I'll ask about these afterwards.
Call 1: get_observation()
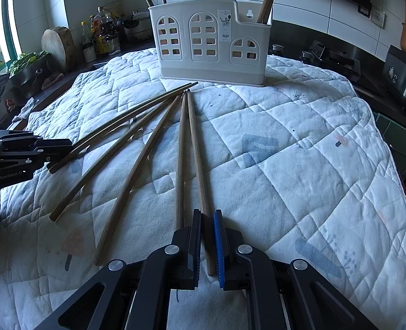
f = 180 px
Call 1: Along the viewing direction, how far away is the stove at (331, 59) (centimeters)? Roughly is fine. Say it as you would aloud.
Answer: Forty-eight centimetres
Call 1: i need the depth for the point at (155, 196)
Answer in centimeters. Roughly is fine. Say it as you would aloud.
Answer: Fourteen centimetres
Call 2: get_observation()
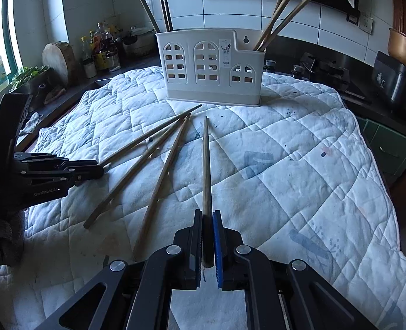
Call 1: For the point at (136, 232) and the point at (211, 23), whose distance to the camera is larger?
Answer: The point at (211, 23)
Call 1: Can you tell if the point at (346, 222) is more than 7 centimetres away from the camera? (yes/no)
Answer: Yes
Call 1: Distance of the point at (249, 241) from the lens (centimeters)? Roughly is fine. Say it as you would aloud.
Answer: Eleven centimetres
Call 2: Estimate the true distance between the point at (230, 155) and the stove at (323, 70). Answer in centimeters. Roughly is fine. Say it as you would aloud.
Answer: Seventy centimetres
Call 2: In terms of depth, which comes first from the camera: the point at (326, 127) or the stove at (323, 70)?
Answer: The point at (326, 127)
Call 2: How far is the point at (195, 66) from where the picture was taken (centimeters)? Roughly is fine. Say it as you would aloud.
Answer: Twenty-eight centimetres
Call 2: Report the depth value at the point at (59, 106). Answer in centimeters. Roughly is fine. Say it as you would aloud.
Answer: Fifty-three centimetres
